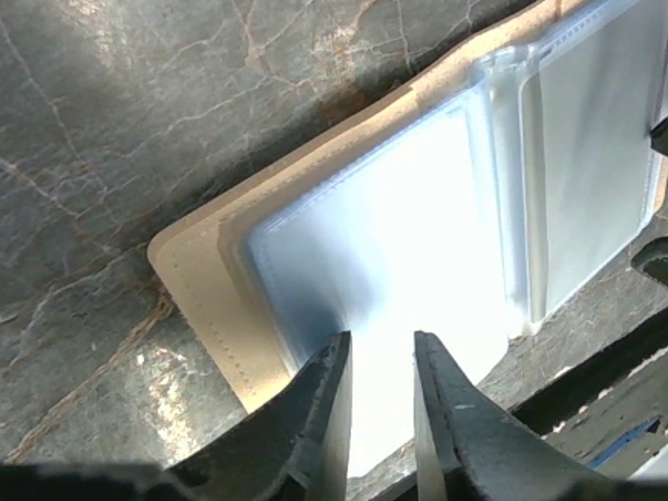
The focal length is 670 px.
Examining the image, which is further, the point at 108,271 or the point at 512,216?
the point at 512,216

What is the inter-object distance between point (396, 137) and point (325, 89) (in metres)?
0.018

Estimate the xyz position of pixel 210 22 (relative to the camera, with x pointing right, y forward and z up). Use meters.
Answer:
(-0.019, 0.104, 0.035)

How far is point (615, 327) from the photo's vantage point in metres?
0.269

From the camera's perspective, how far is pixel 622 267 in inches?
9.56

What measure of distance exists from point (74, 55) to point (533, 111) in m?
0.098

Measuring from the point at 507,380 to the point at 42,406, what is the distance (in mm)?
158

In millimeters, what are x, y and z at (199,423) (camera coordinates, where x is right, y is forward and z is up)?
(-29, 147, -38)

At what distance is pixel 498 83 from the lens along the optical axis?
0.461 feet

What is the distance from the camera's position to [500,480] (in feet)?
0.226

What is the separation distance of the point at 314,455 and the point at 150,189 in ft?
0.180

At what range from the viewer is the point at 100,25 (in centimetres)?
9.6

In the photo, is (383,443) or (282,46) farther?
(383,443)

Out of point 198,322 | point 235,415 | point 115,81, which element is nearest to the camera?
point 115,81

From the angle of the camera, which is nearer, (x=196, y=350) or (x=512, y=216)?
(x=196, y=350)

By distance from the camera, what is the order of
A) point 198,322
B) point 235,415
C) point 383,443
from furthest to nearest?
point 383,443, point 235,415, point 198,322

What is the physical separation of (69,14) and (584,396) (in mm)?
265

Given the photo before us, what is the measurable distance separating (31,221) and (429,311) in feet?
0.320

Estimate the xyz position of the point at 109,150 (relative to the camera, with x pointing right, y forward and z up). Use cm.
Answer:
(-3.4, 10.5, 1.5)

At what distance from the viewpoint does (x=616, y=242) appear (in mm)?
207

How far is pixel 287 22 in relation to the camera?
0.368 feet

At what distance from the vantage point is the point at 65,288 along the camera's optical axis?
0.367ft

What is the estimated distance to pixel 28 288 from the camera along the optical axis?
0.108 m
